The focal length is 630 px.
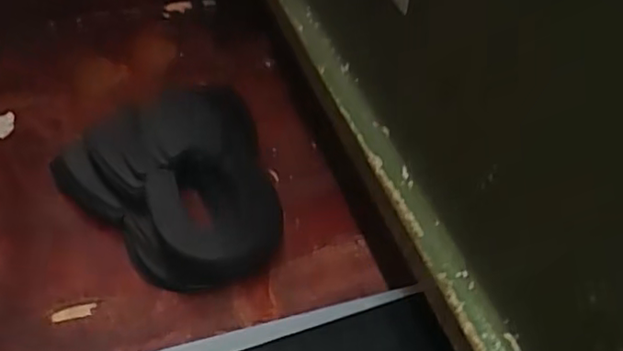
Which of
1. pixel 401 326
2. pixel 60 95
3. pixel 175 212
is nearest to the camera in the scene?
pixel 401 326

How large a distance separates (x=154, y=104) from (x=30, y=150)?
11.4 centimetres

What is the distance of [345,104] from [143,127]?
7.41 inches

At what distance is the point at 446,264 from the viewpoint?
376 millimetres

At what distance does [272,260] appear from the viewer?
0.474m

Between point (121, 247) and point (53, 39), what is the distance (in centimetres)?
31.0

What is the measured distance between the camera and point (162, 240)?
0.452m

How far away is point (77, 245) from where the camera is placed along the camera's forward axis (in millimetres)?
486

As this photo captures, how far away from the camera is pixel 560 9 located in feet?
1.294

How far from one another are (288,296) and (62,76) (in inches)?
13.31

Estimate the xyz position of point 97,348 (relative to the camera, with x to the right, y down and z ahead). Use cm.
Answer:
(-14.6, 11.8, 43.0)

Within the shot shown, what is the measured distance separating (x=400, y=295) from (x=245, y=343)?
0.112 metres

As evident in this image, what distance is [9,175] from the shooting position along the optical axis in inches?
20.91

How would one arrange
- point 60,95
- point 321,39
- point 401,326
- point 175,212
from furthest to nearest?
point 60,95, point 321,39, point 175,212, point 401,326

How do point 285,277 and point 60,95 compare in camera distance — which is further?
point 60,95

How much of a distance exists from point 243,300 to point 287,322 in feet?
0.195

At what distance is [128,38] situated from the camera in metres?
0.668

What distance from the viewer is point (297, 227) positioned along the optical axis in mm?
508

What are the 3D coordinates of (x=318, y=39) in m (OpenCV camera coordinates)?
(0.006, -0.114, 0.523)

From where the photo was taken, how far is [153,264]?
0.462 m

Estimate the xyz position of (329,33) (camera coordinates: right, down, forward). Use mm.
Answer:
(15, -118, 520)

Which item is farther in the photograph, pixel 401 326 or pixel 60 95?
pixel 60 95
